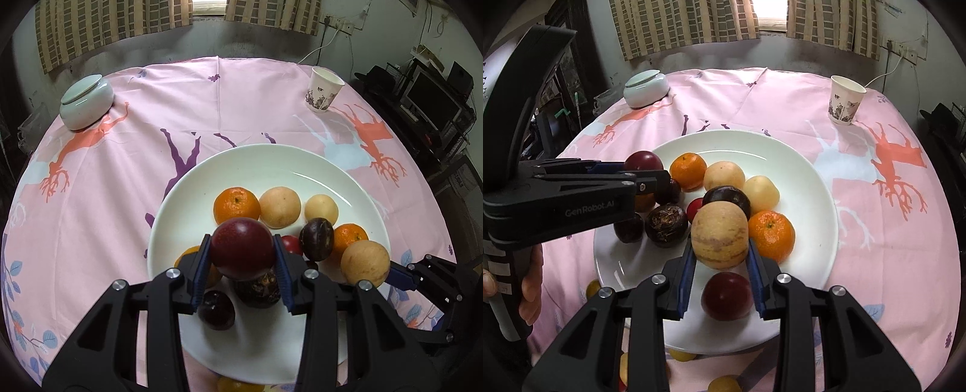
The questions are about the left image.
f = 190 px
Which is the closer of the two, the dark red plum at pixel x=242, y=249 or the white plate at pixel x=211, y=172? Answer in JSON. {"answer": "dark red plum"}
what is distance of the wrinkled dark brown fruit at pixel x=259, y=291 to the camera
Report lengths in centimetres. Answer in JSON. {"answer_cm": 13.4}
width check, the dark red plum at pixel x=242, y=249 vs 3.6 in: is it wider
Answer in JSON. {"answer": false}
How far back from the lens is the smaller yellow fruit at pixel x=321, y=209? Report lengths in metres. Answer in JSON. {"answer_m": 0.177}
